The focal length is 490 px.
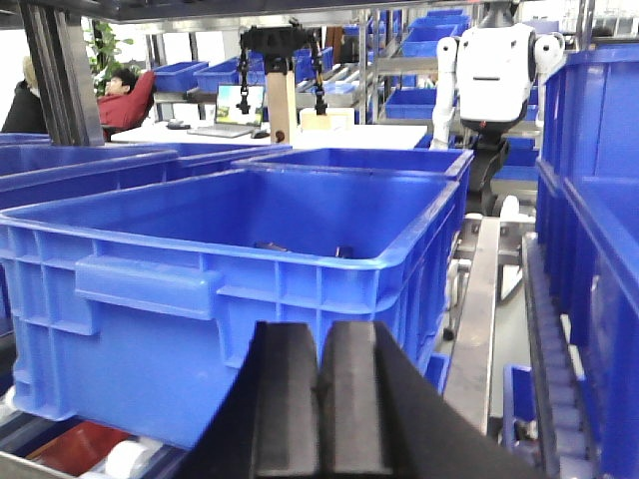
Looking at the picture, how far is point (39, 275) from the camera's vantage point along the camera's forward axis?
372 mm

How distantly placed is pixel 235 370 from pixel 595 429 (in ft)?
1.027

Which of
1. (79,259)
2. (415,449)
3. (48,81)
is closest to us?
(415,449)

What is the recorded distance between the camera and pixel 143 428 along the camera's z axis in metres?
0.366

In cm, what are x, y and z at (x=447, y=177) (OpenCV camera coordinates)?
(17.1, -6.1, 65.3)

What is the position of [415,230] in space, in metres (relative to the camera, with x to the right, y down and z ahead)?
(0.072, 0.005, 0.363)

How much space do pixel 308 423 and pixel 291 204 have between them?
635 mm

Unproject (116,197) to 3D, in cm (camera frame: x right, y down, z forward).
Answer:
(-19.9, -2.6, 48.7)

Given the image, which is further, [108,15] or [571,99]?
[108,15]

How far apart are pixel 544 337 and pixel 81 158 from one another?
0.770 metres

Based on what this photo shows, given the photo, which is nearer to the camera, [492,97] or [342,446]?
[342,446]

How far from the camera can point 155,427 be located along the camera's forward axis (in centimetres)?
36.0

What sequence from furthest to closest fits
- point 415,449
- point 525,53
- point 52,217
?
point 525,53
point 52,217
point 415,449

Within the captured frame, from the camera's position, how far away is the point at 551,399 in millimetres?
472

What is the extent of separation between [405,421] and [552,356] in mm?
542

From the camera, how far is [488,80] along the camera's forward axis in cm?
260.3

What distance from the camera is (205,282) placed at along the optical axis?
11.47 inches

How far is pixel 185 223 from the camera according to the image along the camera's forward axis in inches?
23.16

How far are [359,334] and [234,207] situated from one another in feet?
1.965

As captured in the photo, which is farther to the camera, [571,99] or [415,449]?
[571,99]

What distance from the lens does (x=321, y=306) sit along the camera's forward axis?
11.16 inches

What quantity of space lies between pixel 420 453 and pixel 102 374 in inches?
14.10

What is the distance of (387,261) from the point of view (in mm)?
284
